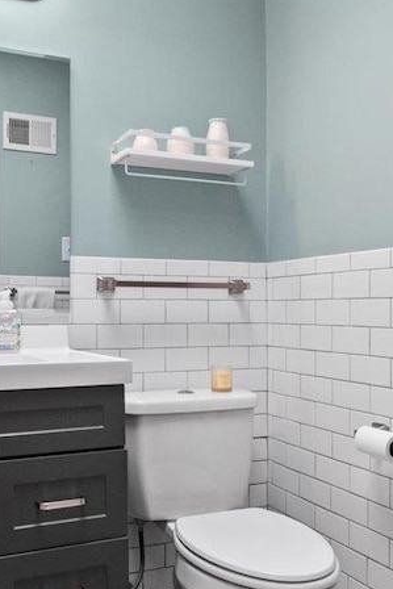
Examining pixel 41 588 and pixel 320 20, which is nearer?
pixel 41 588

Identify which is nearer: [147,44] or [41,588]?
[41,588]

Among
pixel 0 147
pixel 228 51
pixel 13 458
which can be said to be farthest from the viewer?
pixel 228 51

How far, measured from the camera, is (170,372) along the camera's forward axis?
2.22 m

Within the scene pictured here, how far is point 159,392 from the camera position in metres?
2.11

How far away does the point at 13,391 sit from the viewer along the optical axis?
1.40 m

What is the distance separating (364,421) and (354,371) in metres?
0.15

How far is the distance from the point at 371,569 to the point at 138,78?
1.67m

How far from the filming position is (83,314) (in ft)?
6.87

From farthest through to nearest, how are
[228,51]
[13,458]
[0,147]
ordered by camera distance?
[228,51] > [0,147] > [13,458]

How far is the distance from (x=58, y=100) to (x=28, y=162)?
23 cm

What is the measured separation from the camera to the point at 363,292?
76.8 inches

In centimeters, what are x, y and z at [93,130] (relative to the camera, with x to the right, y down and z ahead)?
(-34, -53, 212)

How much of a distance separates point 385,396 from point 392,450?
198 mm

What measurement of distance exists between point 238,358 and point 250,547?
0.80 meters

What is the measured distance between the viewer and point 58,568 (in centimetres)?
145

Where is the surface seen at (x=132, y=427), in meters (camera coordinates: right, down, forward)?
(-0.19, 0.39, 1.92)

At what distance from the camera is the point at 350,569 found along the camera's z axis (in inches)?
78.0

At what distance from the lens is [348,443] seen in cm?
201

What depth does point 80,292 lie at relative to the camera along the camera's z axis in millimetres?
2094

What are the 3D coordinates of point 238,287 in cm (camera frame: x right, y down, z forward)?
(14, -3, 230)

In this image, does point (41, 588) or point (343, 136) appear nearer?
point (41, 588)

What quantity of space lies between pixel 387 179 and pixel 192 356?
2.78 ft
